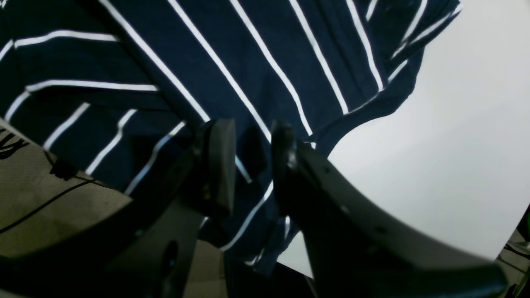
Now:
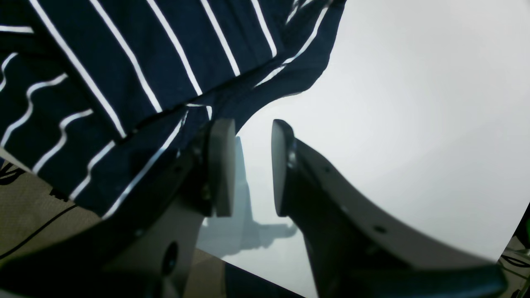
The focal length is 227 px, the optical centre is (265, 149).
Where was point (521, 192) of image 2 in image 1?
[526, 187]
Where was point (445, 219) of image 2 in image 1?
[448, 211]
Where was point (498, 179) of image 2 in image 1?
[505, 172]
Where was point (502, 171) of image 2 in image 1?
[510, 164]
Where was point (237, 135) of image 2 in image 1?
hidden
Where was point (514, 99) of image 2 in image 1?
out of view
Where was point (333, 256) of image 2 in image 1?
on the gripper
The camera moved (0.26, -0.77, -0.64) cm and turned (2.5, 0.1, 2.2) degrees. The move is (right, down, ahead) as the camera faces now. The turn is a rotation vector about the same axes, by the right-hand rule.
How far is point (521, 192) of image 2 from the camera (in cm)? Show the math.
Same point in image 1: (526, 187)
Lens distortion: too large to triangulate
Estimated depth ≈ 27.0 cm
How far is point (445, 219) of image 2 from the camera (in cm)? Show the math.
Same point in image 1: (448, 211)
Lens distortion: small
Without the rotation = (448, 211) rotated by (-2.5, -0.1, -2.2) degrees = (452, 214)
Parallax in x = 452 - 445 = 7 px, too small to triangulate
Estimated depth ≈ 25.1 cm
